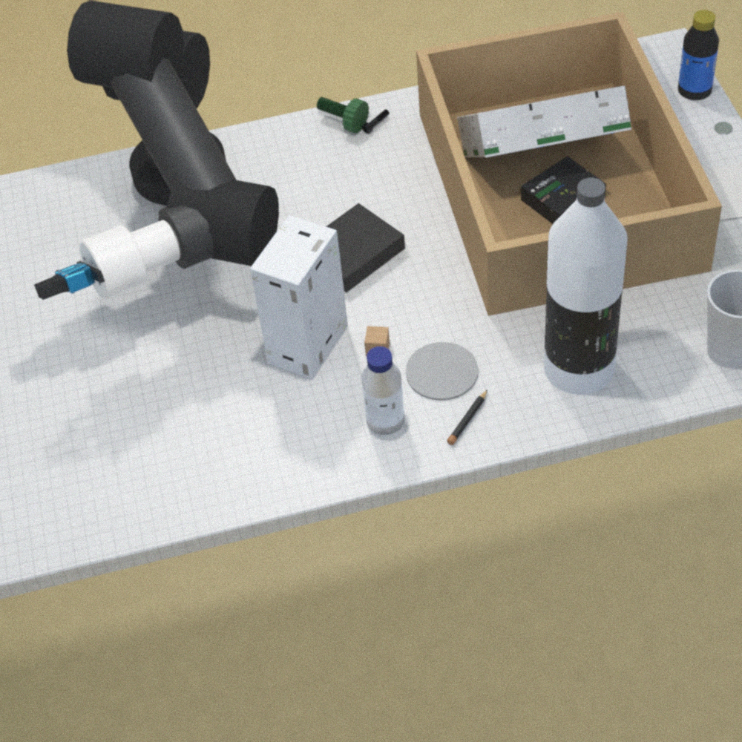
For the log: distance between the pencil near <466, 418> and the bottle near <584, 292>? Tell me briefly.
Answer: Estimated: 0.23 metres.
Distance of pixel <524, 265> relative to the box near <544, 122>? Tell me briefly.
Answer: About 0.21 metres, straight-line.
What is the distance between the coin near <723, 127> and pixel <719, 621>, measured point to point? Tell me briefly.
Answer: Around 0.87 metres, point to point.
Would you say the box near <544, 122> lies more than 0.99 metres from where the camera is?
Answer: yes
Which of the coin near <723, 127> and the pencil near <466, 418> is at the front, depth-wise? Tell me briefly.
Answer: The pencil is in front.
